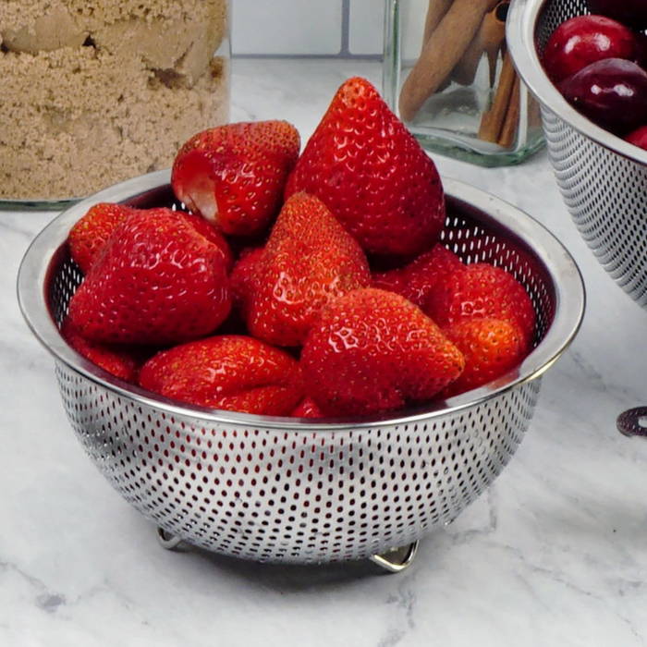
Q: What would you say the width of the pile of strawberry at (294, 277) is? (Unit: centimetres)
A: 12.7 centimetres
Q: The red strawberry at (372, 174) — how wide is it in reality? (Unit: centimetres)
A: 4.2 centimetres
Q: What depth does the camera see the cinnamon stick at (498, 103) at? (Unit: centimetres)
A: 72.4 centimetres
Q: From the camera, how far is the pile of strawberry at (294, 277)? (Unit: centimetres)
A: 50.8 centimetres
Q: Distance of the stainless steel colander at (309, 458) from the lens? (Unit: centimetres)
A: 47.0 centimetres
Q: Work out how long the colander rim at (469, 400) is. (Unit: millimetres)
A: 157 millimetres
